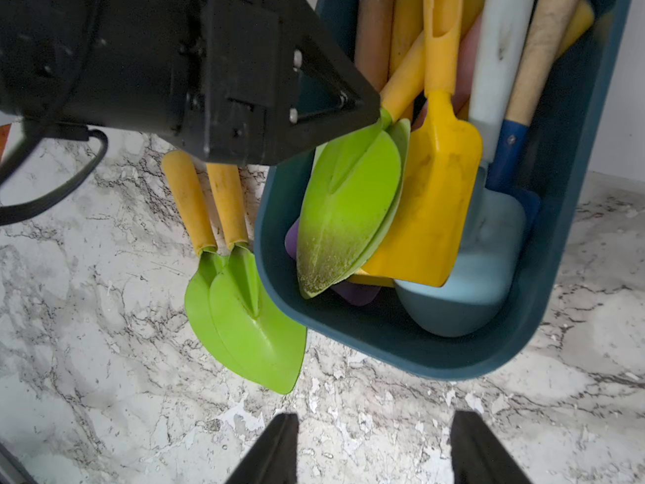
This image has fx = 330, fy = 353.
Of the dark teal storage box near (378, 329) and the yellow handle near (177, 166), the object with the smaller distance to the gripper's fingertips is the dark teal storage box.
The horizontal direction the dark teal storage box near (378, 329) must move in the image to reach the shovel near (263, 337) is left.
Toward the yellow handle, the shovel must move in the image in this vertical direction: up.
